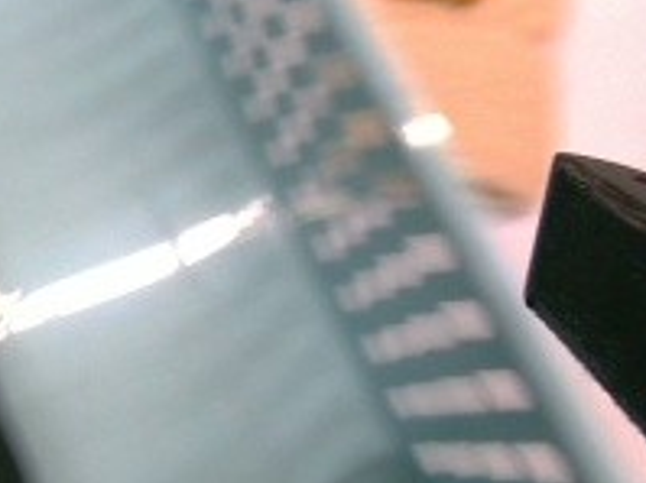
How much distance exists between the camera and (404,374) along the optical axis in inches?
7.25

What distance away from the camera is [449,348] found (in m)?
0.163

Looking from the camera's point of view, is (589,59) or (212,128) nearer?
(212,128)

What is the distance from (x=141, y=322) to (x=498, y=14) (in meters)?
0.148

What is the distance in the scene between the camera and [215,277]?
0.203 meters

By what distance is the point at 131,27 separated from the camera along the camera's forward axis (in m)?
0.215

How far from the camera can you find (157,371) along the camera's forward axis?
19.2cm

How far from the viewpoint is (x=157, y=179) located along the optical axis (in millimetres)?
205

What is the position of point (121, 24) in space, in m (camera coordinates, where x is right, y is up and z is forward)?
(-0.064, 0.070, 0.215)

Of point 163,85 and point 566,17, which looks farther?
point 566,17

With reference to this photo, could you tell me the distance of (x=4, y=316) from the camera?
18.3 cm

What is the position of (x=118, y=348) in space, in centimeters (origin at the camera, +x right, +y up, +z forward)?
(-5.7, -3.0, 19.0)

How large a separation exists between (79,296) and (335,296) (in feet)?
0.236

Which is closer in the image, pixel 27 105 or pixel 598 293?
pixel 598 293

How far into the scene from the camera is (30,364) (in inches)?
7.17

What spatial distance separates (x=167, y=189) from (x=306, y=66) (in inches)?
2.44

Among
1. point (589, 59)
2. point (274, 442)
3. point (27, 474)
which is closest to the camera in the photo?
point (27, 474)

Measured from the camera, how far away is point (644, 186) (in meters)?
0.093

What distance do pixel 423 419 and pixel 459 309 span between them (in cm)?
4.3

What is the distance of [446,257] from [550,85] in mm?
106

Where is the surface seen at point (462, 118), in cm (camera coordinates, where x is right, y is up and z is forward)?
(4.0, 3.7, 21.9)

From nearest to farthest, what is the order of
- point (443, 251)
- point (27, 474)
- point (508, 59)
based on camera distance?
point (443, 251) < point (27, 474) < point (508, 59)

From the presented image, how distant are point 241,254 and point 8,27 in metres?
0.102
